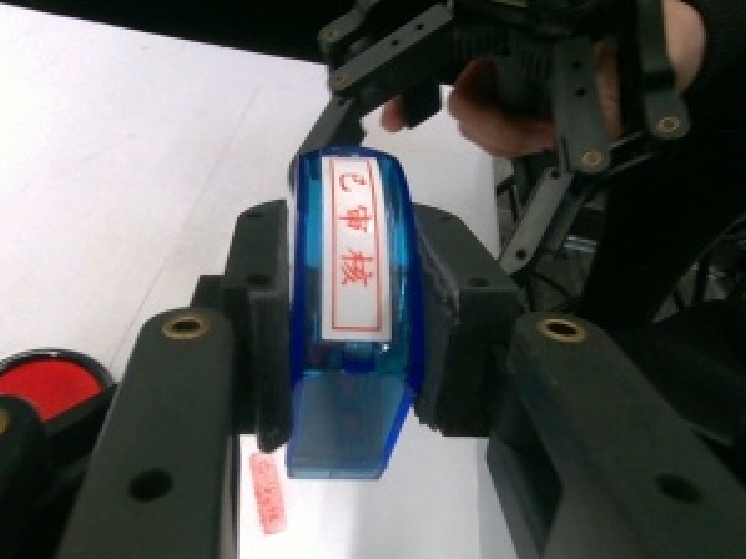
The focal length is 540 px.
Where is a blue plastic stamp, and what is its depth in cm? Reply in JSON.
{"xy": [355, 275], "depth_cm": 9.7}
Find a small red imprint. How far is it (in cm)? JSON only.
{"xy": [265, 470], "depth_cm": 24.0}
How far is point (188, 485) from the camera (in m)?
0.053
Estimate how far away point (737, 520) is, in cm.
4.8
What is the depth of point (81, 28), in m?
0.494
